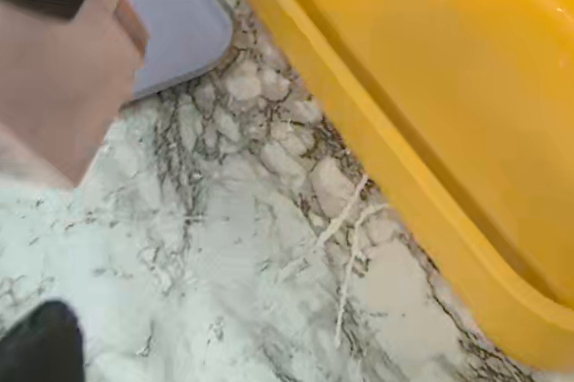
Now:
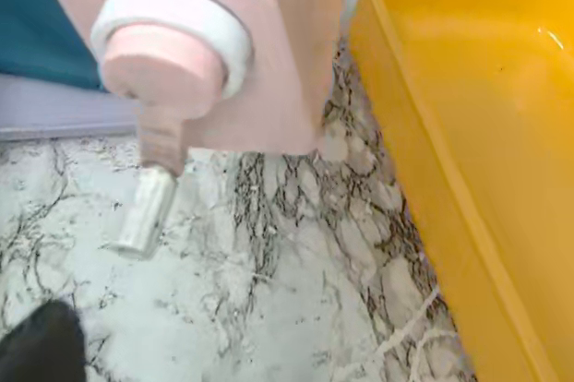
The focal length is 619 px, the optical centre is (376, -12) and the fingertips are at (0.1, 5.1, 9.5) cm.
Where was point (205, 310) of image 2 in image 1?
[143, 262]
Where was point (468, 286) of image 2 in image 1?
[390, 172]
